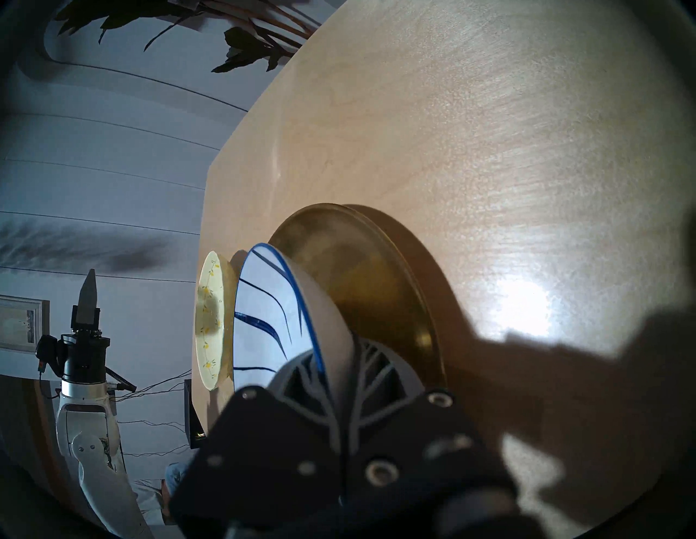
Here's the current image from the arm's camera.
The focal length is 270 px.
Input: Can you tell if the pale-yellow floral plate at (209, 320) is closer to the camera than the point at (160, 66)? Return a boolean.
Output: True
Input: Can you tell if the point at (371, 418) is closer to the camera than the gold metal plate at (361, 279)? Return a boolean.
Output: True
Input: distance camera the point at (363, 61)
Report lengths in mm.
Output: Maybe 178 millimeters.
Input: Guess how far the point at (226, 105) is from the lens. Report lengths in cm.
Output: The point at (226, 105) sits about 193.1 centimeters away.
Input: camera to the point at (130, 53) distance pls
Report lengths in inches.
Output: 49.8 inches.
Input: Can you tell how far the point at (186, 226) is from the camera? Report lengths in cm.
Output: Looks like 210.5 centimeters.
